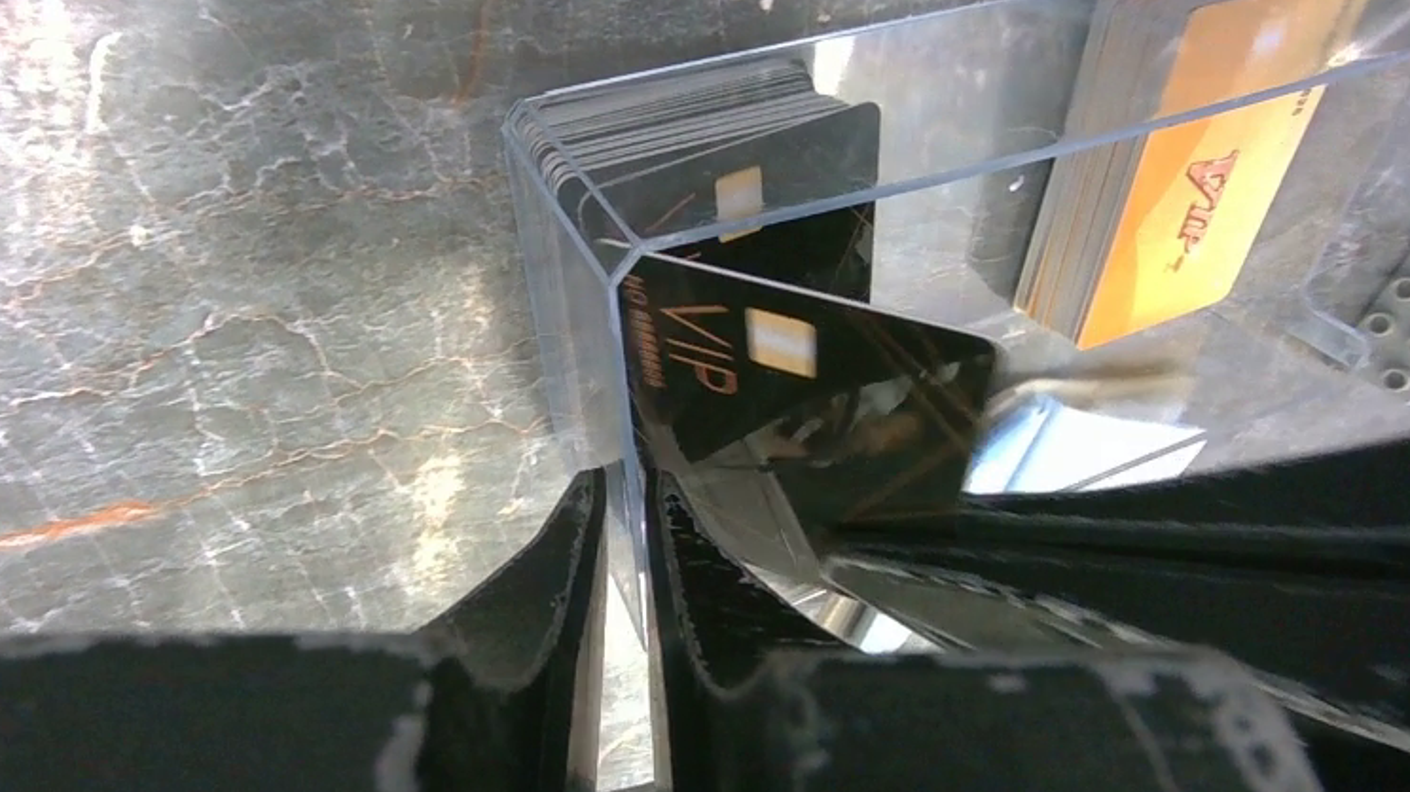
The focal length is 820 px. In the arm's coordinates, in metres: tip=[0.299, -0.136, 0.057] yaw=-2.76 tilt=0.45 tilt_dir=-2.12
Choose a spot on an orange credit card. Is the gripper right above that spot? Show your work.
Orange credit card: at (1263, 38)
Spot straight below the gripper: (546, 349)
Error right in the image ≈ 0.157 m
Error up in the image ≈ 0.062 m
Image right, in the arm's axes = (cos(yaw), sin(yaw)) = (cos(-2.76), sin(-2.76)) = (-0.928, -0.372)
Image up, in the arm's axes = (-sin(yaw), cos(yaw)) = (0.372, -0.928)
Move = error right * image right + error up * image up = 0.157 * (-0.928, -0.372) + 0.062 * (0.372, -0.928) = (-0.123, -0.116) m
New position = tip + move = (0.299, -0.136) + (-0.123, -0.116) = (0.176, -0.252) m
Length of the move = sqrt((-0.123)^2 + (-0.116)^2) = 0.169 m
Lined up (within 0.02 m)? 0.169 >= 0.02, so no
